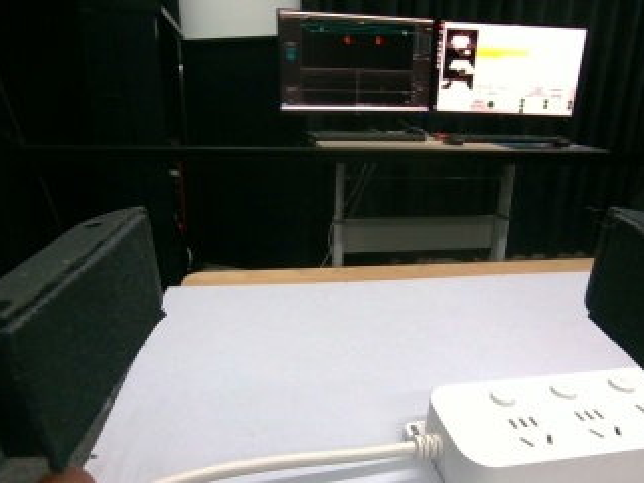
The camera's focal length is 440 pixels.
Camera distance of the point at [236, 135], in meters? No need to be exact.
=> It's about 2.1 metres away.
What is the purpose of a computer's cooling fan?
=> It moves air through the computer to carry heat away from its components.
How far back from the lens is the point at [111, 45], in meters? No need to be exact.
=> Roughly 1.4 metres from the viewpoint.
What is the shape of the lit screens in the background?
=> Rectangular
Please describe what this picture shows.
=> A white power strip with a cable lies on a pale surface between two dark gripper jaws, while two lit monitors stand on a desk against a dark background.
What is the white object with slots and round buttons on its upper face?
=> A power strip
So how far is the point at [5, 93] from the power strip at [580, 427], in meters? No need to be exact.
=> It comes to 1.4 metres.
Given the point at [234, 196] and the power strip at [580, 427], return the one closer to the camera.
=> The power strip at [580, 427] is the nearer one.
